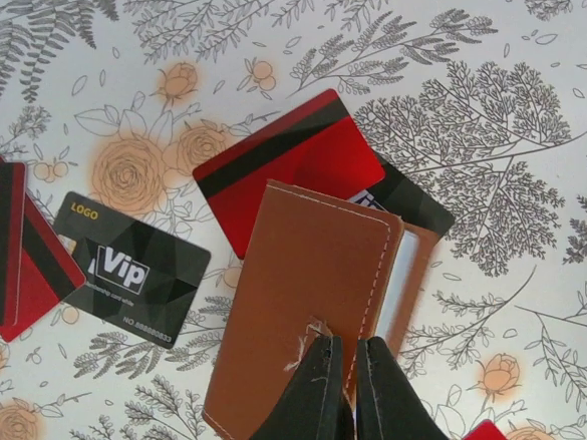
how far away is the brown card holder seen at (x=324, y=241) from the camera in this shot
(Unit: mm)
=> about 143mm
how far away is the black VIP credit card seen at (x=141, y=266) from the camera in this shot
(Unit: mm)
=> about 222mm
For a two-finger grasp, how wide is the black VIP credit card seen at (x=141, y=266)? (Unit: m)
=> about 0.071m
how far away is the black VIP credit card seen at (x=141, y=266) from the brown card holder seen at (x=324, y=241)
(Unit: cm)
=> about 12.7cm
